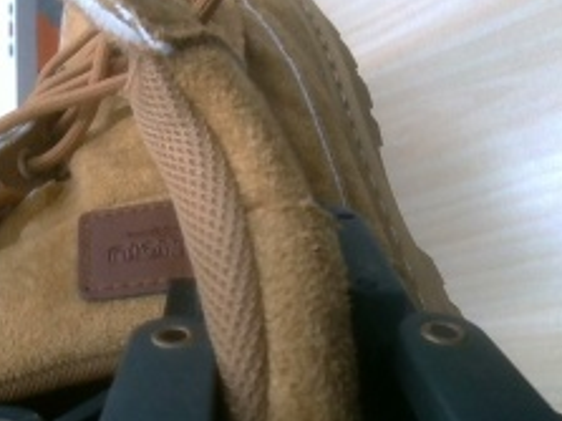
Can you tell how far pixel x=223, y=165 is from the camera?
7.6 cm
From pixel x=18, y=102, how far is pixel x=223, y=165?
22.8 cm
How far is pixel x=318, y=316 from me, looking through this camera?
7.0 cm
